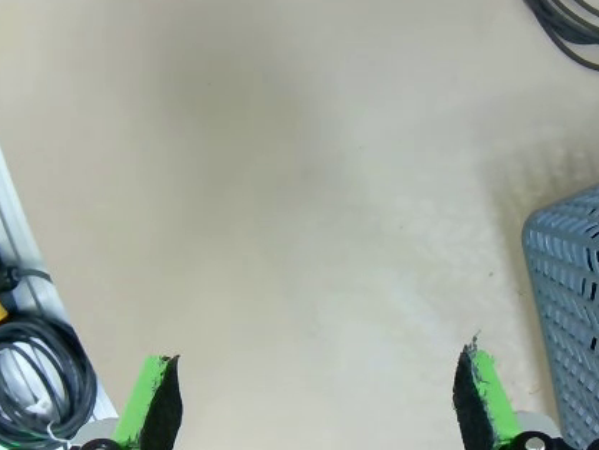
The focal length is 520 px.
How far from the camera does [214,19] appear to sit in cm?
30.1

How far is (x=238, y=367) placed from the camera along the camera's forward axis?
1.092ft

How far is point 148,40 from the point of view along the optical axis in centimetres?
30.2

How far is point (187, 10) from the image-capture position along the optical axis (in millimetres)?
300

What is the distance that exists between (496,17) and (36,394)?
546 millimetres

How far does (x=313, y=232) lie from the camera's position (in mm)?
320

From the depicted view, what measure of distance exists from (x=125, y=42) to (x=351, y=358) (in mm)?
252

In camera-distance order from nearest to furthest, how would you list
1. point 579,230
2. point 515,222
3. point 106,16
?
point 579,230 < point 106,16 < point 515,222

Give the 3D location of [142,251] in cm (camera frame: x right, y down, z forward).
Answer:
(-10.1, 1.7, 32.1)

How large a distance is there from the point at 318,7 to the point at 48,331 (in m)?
0.383

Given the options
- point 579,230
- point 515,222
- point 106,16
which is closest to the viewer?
point 579,230

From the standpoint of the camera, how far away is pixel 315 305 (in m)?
0.327

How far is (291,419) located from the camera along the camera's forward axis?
1.112ft

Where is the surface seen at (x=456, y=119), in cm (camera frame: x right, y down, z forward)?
(9.9, -6.6, 31.1)

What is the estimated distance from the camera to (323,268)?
0.324m

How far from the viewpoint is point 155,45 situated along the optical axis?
0.303 meters

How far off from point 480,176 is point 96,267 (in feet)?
0.841

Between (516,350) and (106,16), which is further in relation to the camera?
(516,350)

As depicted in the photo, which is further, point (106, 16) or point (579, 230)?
point (106, 16)

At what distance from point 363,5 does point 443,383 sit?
256 millimetres

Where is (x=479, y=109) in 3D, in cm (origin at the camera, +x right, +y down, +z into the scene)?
(11.4, -7.4, 31.1)

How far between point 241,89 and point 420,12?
0.123m

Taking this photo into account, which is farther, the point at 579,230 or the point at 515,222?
the point at 515,222
